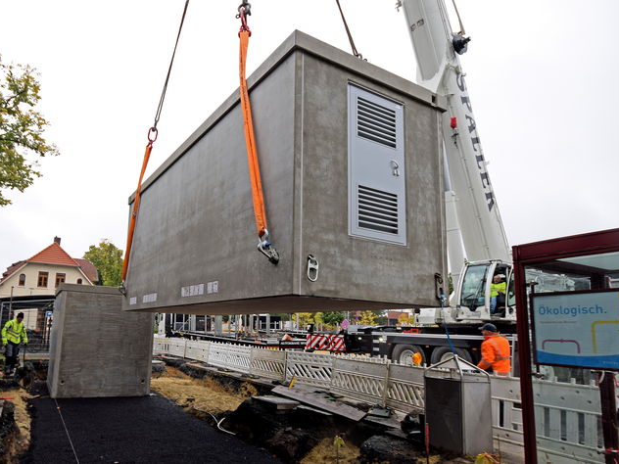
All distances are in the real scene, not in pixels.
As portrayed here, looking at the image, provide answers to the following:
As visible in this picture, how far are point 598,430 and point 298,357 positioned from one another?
8551 millimetres

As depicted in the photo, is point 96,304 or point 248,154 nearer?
point 248,154

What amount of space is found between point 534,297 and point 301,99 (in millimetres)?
2715

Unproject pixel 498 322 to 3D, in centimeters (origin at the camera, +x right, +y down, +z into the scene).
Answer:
(489, 235, 1186)

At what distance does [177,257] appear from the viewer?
19.9ft

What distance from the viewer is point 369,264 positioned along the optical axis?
4.18m

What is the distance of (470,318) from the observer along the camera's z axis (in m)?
12.1

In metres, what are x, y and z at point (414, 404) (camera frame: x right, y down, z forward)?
(1.79, 2.94, 7.79)

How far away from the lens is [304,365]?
11.5 metres

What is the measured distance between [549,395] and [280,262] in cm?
262

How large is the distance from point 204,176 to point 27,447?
4.37 metres

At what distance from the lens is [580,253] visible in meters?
3.77

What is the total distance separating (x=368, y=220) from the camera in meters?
4.26

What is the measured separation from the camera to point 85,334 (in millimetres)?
9784

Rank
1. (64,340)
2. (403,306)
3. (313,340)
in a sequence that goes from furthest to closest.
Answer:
1. (313,340)
2. (64,340)
3. (403,306)

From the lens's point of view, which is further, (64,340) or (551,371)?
(64,340)

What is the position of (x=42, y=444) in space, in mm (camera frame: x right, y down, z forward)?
(-3657, 2919, 6294)

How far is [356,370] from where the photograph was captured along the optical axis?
9503 millimetres

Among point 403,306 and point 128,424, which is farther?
point 128,424

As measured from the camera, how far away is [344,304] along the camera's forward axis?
184 inches

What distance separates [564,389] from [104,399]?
8867 millimetres

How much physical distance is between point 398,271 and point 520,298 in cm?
113

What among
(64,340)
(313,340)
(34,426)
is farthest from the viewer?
(313,340)
